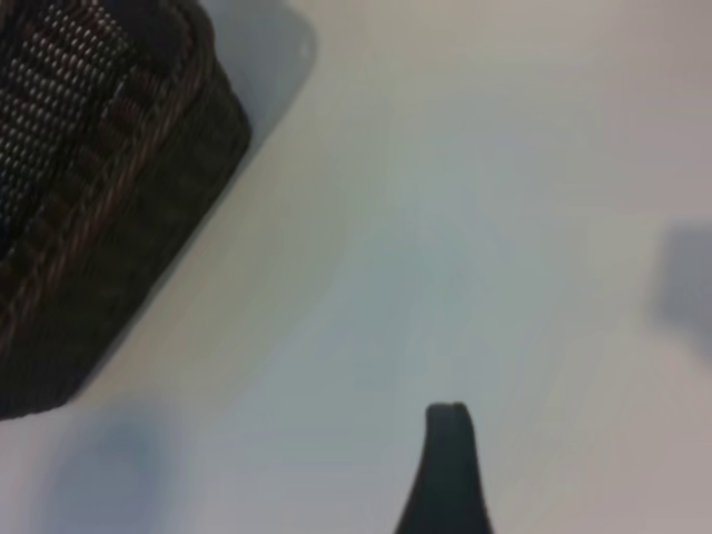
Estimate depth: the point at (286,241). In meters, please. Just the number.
0.402
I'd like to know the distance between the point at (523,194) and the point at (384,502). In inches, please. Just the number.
7.5
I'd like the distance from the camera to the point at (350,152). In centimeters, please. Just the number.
40.3
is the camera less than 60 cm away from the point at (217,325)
yes
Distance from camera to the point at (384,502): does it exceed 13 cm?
yes
